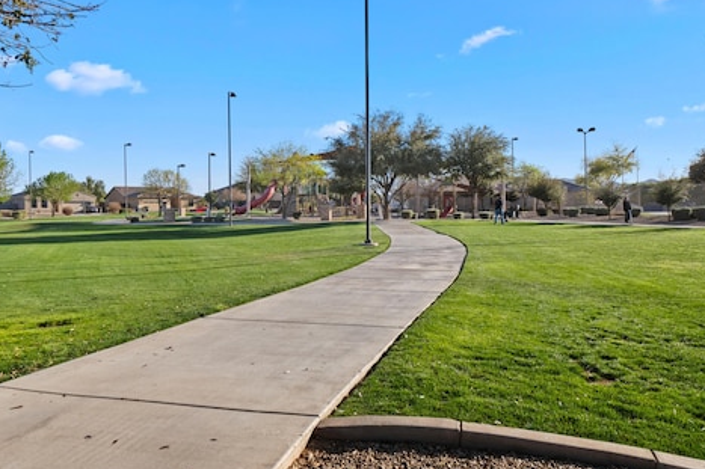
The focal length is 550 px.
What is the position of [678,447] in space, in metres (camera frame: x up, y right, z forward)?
(-1.32, 2.03, 3.37)

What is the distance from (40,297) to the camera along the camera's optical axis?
9841 mm

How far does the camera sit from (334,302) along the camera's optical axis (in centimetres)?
837

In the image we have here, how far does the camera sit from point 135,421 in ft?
13.0

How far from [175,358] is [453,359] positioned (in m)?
2.69

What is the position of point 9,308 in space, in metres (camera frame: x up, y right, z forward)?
(-1.11, -5.22, 8.82)

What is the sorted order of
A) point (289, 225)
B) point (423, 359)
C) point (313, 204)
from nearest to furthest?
point (423, 359), point (289, 225), point (313, 204)

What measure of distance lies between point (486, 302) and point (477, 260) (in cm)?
581

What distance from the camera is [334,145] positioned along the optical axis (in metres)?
39.2

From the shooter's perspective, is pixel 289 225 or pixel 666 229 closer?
pixel 666 229

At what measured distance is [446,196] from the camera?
5192cm

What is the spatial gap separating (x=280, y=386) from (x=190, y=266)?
1023 centimetres

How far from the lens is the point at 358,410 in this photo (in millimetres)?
4041

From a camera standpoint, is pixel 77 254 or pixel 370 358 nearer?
pixel 370 358

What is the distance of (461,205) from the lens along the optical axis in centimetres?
6447

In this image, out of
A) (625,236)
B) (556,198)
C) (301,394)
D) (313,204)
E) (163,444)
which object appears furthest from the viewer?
(313,204)

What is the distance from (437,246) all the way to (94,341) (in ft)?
42.2

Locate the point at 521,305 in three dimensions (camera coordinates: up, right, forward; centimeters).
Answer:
(-102, 245, 786)

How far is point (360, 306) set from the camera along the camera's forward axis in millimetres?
7965

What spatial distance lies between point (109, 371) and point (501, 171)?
4529cm

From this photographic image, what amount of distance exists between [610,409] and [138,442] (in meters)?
3.23

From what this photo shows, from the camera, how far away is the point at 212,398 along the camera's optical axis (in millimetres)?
4372

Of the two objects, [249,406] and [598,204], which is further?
[598,204]
